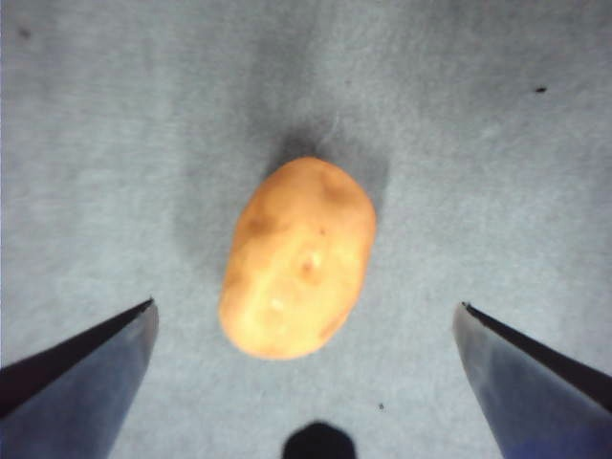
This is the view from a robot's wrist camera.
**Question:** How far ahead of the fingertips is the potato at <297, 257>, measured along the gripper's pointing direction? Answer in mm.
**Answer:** ~45 mm

